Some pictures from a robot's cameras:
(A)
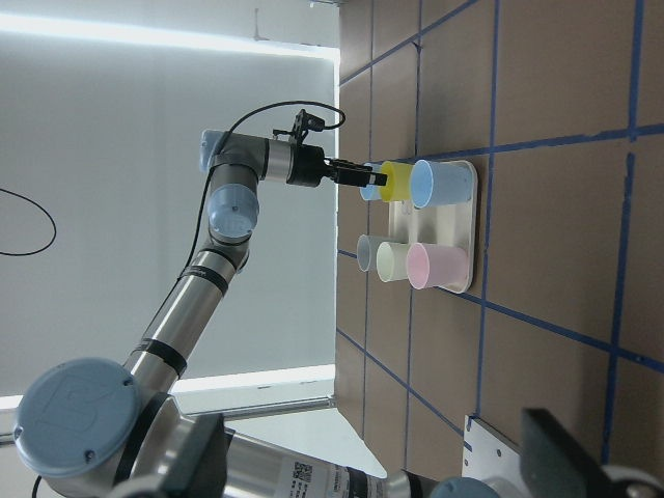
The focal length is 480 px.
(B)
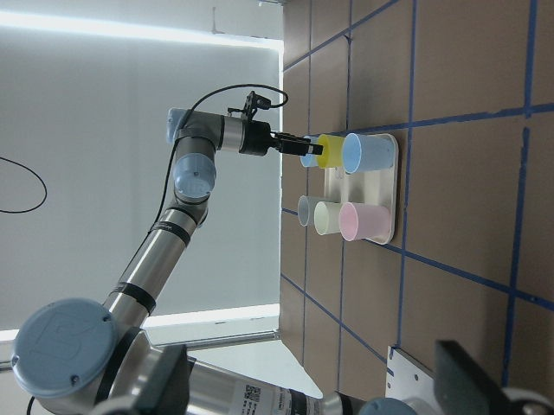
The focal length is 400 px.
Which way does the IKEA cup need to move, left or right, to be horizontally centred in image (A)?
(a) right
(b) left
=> (b)
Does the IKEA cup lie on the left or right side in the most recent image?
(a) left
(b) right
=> (b)
